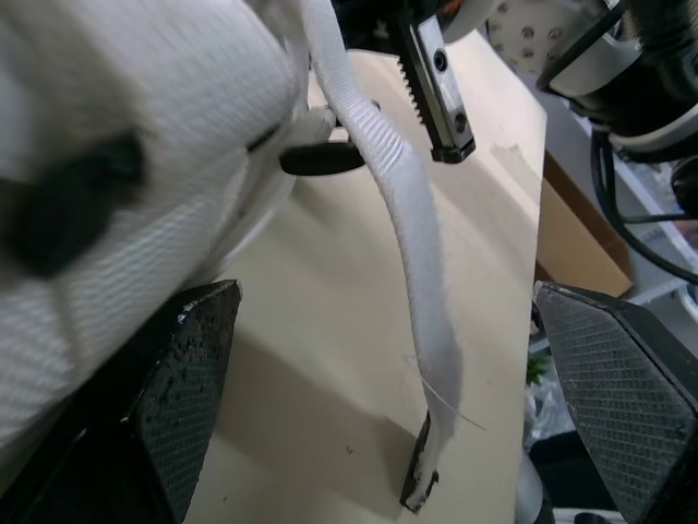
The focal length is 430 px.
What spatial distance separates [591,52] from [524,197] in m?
0.14

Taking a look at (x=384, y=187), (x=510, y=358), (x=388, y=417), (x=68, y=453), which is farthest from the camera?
(x=510, y=358)

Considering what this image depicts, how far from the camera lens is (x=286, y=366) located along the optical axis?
11.1cm

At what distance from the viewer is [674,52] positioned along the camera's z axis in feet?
0.56

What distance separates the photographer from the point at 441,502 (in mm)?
120

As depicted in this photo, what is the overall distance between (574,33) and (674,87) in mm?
54

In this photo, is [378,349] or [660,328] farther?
[378,349]

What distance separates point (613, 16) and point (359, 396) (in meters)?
0.18

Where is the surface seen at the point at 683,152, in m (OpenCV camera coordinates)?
(0.163, -0.054, 0.205)

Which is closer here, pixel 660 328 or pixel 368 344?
pixel 660 328

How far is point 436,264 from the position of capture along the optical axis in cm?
8.2

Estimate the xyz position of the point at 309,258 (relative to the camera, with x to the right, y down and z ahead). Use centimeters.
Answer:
(-1.3, -0.2, 13.8)

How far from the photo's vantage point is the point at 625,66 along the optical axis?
18.3 cm

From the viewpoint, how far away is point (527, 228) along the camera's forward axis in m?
0.28

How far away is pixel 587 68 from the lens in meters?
0.18

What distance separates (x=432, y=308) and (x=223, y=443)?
2.04 inches

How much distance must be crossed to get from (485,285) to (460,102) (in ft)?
0.33

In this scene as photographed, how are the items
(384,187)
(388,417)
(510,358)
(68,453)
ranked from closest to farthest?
(68,453) < (384,187) < (388,417) < (510,358)

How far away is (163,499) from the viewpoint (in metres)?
0.06

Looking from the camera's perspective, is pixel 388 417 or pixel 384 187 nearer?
pixel 384 187

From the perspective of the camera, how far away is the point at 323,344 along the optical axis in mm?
123

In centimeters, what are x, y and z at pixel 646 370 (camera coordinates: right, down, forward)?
(4.5, 1.6, 6.4)
